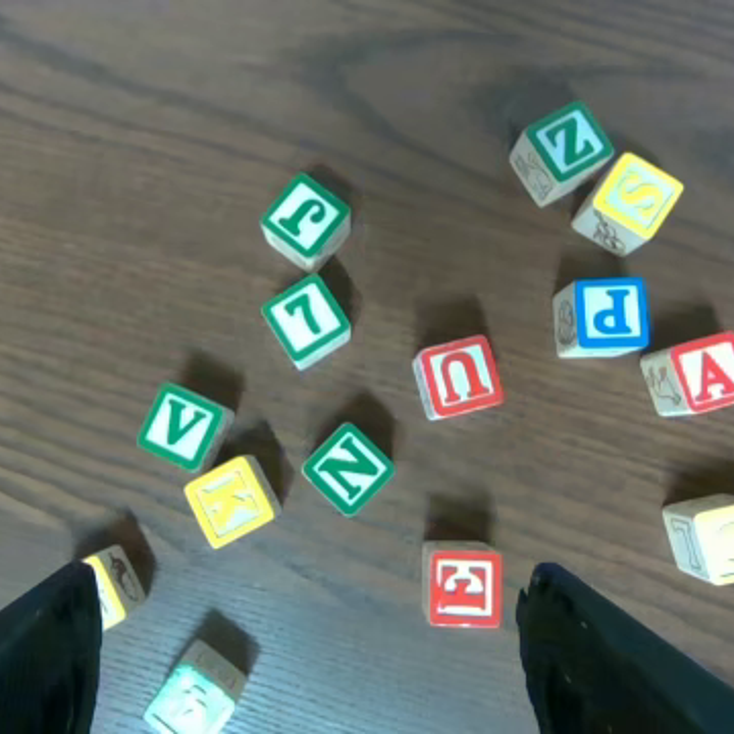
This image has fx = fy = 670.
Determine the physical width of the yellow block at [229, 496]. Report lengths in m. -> About 0.034 m.
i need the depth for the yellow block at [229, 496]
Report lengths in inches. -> About 11.1 in.
